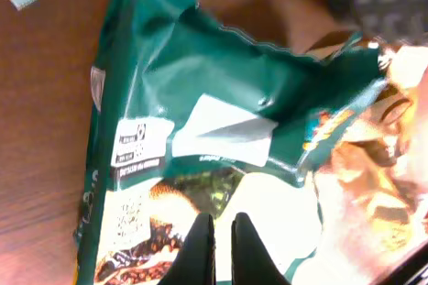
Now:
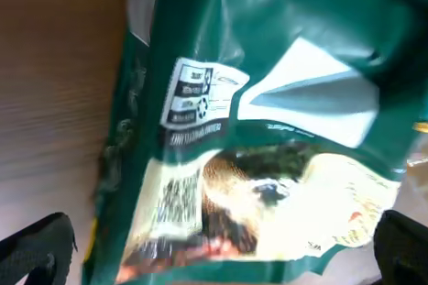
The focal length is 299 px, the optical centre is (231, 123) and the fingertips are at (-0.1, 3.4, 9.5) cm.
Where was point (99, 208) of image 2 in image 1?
[79, 242]
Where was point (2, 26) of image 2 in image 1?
out of view
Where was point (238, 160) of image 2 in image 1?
[177, 185]
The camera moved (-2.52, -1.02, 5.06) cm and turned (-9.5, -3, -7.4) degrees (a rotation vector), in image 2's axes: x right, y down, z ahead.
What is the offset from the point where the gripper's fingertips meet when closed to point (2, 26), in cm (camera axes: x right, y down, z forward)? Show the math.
Same point in image 1: out of view, so can't triangulate
Depth ≈ 12.4 cm
Right of the camera ≈ -9.7 cm
Down from the camera ≈ -4.1 cm
From the fingertips = (right, down, depth) - fingertips = (-9.7, -4.1, 12.4) - (-0.1, 3.4, 9.5) = (-9.6, -7.5, 2.9) cm
Would the fingertips close on that exact spot? no
